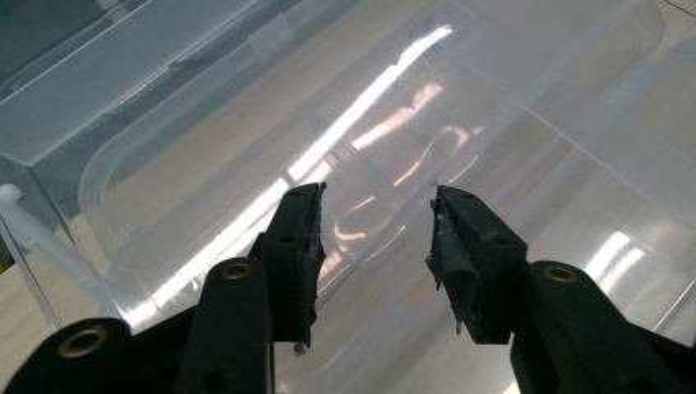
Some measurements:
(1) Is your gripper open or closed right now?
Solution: It is open
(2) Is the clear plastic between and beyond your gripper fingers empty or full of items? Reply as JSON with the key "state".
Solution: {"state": "empty"}
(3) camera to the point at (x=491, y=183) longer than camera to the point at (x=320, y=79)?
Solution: No.
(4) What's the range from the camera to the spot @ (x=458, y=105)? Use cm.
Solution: 29.9
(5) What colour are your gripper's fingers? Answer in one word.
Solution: Black
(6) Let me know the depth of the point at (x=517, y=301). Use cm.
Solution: 7.7
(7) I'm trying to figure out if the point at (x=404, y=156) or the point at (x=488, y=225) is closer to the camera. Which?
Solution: point at (x=488, y=225)
